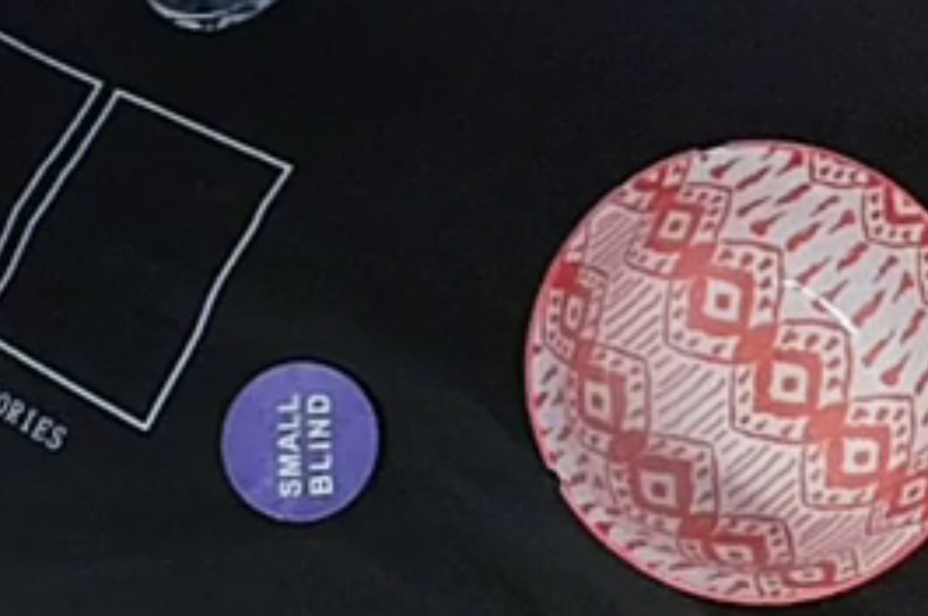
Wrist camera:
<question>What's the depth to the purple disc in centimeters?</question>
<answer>34.1 cm.</answer>
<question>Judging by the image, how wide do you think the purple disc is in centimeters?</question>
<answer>4.6 cm.</answer>
